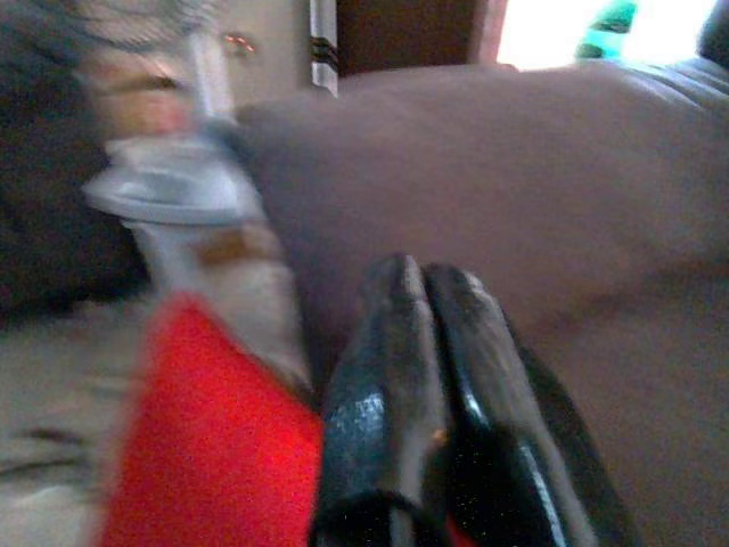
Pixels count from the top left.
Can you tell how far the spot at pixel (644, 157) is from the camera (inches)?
It's about 15.7 inches away.

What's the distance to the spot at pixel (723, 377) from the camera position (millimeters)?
297 millimeters or so.

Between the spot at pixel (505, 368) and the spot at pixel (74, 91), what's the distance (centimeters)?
It comes to 91.2 centimeters.

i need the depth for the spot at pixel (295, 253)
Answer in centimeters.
Depth: 30.8 centimeters.

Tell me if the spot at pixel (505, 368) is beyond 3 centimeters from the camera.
Yes.

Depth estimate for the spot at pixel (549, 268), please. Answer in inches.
That's 12.7 inches.

